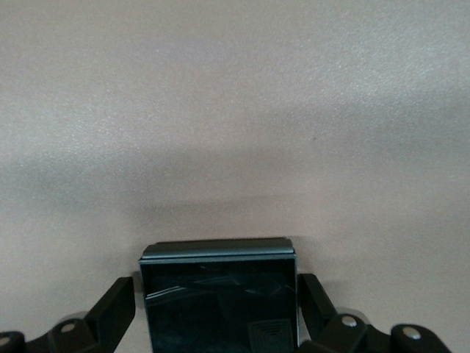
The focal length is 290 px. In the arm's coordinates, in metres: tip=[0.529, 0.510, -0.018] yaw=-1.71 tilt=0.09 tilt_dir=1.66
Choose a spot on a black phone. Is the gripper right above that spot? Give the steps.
Black phone: at (218, 294)
Where the gripper would land: (218, 281)
Offset right in the picture ≈ 0.006 m
Offset up in the picture ≈ 0.013 m (measured parallel to the ground, though from here the point appears below the landing spot)
Picture right, in the arm's axes = (cos(yaw), sin(yaw)) = (cos(-1.71), sin(-1.71)) = (-0.139, -0.990)
Picture up, in the arm's axes = (-sin(yaw), cos(yaw)) = (0.990, -0.139)
Move = offset right × picture right + offset up × picture up = 0.006 × (-0.139, -0.990) + 0.013 × (0.990, -0.139) = (0.012, -0.008) m
New position = tip + move = (0.529, 0.510) + (0.012, -0.008) = (0.541, 0.502) m
Length of the move = √(0.012² + (-0.008)²) = 0.014 m
Lined up (within 0.02 m)? 0.014 < 0.02, so yes
